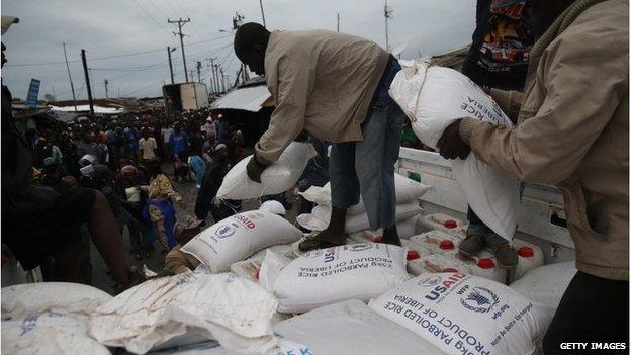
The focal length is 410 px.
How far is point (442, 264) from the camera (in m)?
2.02
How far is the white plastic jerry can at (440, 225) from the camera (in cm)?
258.2
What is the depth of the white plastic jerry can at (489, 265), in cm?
194.6
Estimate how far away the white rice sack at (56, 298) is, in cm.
124.0
